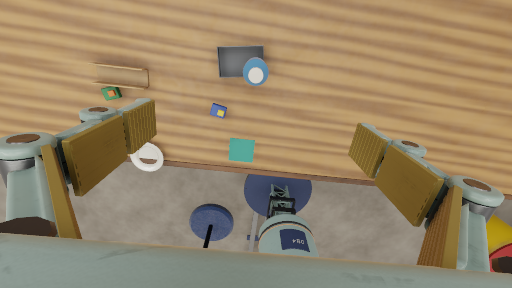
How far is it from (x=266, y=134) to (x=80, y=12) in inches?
26.25

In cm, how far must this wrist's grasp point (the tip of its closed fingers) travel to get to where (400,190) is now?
11.7

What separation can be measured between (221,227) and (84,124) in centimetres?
202.4

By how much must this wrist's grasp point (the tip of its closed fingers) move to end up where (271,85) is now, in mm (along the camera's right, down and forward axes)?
(50, -178, 529)

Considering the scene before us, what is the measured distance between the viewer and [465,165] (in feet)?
2.775

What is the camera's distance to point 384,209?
199.3cm

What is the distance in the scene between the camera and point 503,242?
1626 mm

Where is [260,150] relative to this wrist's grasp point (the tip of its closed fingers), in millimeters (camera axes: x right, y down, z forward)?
(16, 38, 620)

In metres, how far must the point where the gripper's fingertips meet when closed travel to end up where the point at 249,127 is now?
0.588

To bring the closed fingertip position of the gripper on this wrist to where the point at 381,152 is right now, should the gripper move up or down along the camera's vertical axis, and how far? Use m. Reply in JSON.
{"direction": "down", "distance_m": 0.020}

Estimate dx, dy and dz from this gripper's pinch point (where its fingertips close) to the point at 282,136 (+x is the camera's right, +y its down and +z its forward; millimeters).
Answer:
(95, -13, 599)

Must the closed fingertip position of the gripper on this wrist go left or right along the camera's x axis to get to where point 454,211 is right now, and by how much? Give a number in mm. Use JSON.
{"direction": "right", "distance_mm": 79}

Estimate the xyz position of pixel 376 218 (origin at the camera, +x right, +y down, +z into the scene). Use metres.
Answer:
(1.101, 0.681, 2.032)

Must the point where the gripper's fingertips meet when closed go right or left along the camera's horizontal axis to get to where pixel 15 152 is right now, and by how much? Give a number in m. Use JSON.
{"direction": "left", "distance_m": 0.099}

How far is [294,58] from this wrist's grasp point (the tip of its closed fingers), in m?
0.571

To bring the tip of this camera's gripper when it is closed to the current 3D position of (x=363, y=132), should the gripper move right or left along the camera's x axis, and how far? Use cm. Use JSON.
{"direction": "right", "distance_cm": 8.9}

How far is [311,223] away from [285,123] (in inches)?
61.49

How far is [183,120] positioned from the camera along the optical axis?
775mm

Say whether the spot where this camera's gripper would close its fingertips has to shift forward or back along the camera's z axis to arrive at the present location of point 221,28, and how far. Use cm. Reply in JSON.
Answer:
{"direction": "forward", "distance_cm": 46.5}

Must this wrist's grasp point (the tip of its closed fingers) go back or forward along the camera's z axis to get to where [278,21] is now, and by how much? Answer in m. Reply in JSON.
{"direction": "forward", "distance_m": 0.458}
